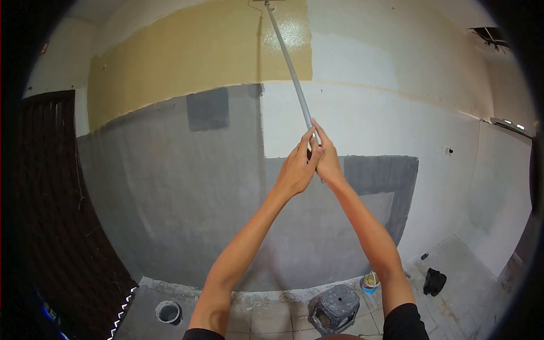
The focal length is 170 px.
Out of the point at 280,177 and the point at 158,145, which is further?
the point at 158,145

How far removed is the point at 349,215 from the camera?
36.5 cm

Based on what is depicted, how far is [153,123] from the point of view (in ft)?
3.25

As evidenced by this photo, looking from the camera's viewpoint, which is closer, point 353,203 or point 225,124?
point 353,203

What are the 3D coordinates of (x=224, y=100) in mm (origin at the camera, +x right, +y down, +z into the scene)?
(-321, -461, 975)

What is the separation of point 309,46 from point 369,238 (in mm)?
1108

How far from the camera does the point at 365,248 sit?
33.8 cm

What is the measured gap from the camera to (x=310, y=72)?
0.92 metres

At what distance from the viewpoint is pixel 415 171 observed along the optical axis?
3.892 feet

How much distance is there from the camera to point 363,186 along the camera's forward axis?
3.950 ft

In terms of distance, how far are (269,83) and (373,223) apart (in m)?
0.95

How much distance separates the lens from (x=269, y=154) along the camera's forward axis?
1112 millimetres

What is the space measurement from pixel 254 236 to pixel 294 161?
19.4cm

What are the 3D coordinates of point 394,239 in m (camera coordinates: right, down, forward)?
(1.201, 0.650, 1.383)

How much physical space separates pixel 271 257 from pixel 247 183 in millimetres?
715

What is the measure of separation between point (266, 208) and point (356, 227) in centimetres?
21.2

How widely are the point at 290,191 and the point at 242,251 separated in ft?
0.55

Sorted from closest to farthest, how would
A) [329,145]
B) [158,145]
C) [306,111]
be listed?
[329,145]
[306,111]
[158,145]

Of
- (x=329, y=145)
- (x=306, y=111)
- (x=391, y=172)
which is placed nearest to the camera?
(x=329, y=145)

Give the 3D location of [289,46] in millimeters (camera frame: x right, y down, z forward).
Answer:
(81, -800, 860)

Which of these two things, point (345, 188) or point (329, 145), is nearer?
point (345, 188)

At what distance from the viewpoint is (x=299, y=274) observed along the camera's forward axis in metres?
1.49

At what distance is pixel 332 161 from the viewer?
1.262ft
